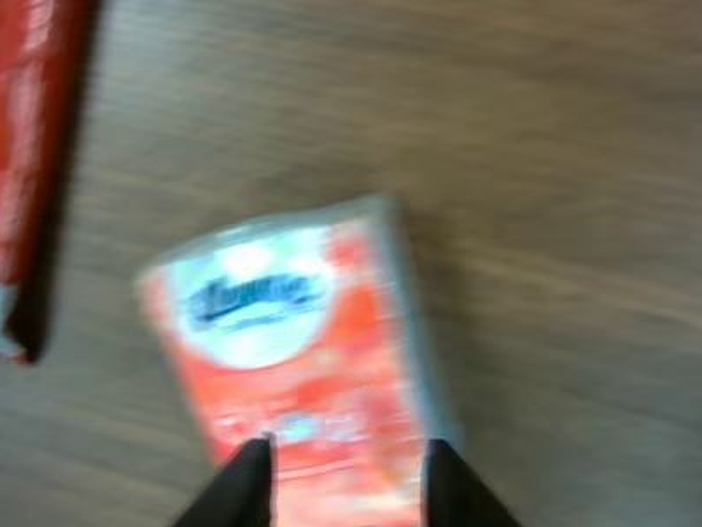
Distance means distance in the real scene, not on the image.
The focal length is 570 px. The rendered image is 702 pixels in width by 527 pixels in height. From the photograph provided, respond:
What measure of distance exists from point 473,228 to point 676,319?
0.051 metres

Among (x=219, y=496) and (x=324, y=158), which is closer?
(x=219, y=496)

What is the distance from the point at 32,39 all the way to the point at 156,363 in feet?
0.282

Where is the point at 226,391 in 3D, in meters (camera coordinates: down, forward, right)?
(0.029, 0.127, -0.028)

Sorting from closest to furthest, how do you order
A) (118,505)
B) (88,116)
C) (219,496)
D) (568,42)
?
1. (219,496)
2. (568,42)
3. (88,116)
4. (118,505)

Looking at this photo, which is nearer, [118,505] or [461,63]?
[461,63]

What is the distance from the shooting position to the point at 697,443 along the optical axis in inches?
5.45

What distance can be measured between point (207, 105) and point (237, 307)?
49mm

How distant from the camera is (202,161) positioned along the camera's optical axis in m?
0.137

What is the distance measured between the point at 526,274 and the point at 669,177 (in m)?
0.036

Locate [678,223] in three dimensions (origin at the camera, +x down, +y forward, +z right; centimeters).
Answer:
(-0.9, 12.4, 7.2)

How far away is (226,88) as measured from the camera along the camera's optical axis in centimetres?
13.1

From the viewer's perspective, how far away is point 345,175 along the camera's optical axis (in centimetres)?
13.3

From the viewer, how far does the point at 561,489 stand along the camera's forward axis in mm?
148

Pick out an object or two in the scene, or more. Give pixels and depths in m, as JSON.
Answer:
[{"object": "packet", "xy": [293, 356], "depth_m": 0.122}]

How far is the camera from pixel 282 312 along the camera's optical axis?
120 millimetres

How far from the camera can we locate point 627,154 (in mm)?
122

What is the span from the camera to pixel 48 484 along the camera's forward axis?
0.178 meters
